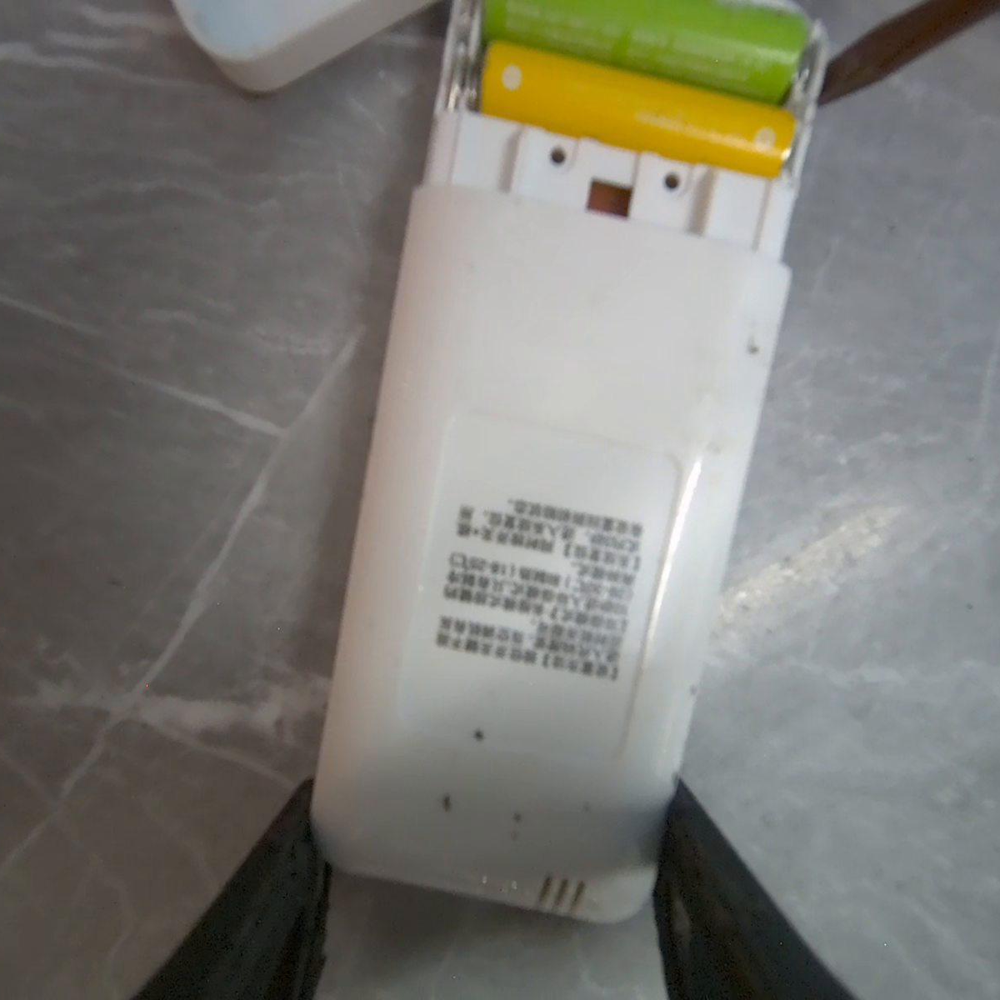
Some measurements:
**Question:** Quick check: does the green battery @ [730, 47] need to move right to match the stationary gripper's horizontal position? Yes or no?
**Answer:** No.

**Question:** is the robot's hand on the left or right of the yellow battery @ [580, 98] in this shot?
**Answer:** Left.

